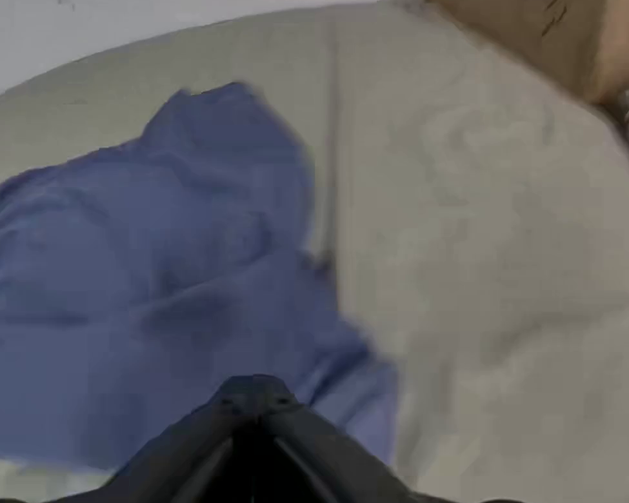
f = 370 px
What's the camera depth reading for pixel (91, 233)? (in meters) -> 0.307 m.
Estimate depth: pixel (366, 41). (in meters) -> 0.588 m.
Which is farther out, pixel (411, 208) or pixel (563, 140)? -> Pixel (563, 140).
depth of pixel (236, 75)
(in meters) -> 0.528 m.
If I'm looking through this camera, how far away is pixel (229, 224)? (in meters) -> 0.310 m.
What's the z-distance of pixel (37, 247) from the camera? (in meters) -> 0.296 m.
